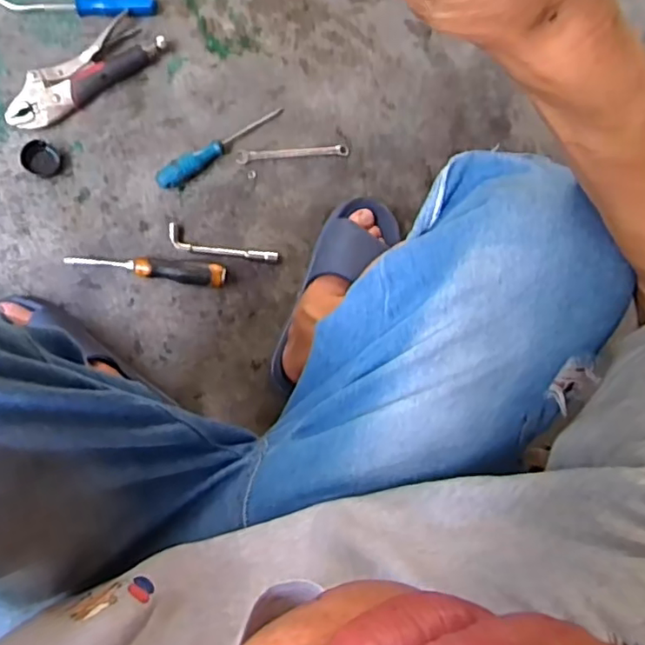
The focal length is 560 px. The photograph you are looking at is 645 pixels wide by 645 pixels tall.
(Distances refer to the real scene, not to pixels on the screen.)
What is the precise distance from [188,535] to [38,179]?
51.6 cm

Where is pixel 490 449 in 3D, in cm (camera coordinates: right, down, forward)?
(11.2, 8.5, 37.6)

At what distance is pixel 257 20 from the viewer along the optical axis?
781mm

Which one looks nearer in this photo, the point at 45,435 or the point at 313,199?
the point at 45,435

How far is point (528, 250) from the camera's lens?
0.31 m

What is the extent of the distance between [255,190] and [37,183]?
271 millimetres

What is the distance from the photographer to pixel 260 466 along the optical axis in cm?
44.0

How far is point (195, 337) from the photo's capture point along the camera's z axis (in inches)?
28.87

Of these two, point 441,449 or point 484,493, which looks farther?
point 441,449

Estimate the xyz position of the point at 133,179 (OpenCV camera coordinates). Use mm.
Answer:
(-246, -186, 735)

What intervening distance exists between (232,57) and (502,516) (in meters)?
0.69

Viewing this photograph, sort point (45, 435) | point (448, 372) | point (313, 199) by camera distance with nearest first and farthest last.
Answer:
point (45, 435)
point (448, 372)
point (313, 199)

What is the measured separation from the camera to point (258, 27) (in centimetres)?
78.1

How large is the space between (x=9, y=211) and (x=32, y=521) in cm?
50.3

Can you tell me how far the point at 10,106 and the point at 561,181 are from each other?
670mm

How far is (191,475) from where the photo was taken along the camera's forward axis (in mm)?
428

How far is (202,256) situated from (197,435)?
376 mm

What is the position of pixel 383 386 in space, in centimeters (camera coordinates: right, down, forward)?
(4.2, 4.4, 38.6)

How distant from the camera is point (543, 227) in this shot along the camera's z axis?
0.31 m

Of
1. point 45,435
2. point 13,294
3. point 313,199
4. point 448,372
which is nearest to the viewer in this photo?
point 45,435

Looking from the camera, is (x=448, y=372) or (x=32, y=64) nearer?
(x=448, y=372)

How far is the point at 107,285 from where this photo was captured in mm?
717

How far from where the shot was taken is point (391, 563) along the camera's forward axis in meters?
0.30
